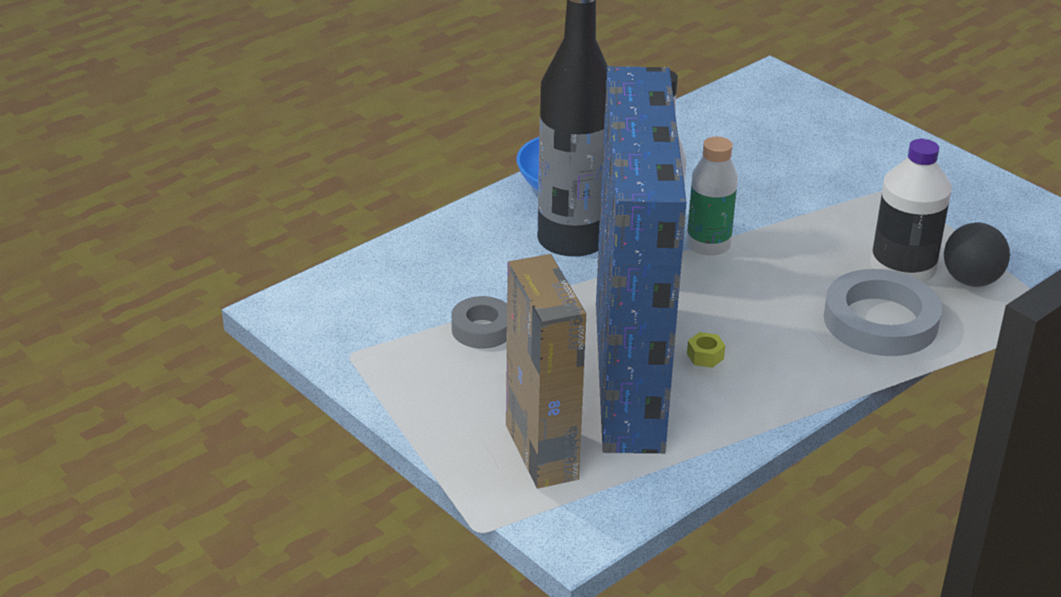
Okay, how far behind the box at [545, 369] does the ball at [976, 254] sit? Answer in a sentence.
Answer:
Taking the box at [545, 369] as the reference, the ball at [976, 254] is farther away by 0.30 m.
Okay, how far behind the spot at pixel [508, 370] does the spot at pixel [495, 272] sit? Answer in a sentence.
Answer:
Taking the spot at pixel [508, 370] as the reference, the spot at pixel [495, 272] is farther away by 0.25 m.
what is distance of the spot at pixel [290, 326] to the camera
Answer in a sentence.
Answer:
The estimated depth of the spot at pixel [290, 326] from the camera is 1.72 m.
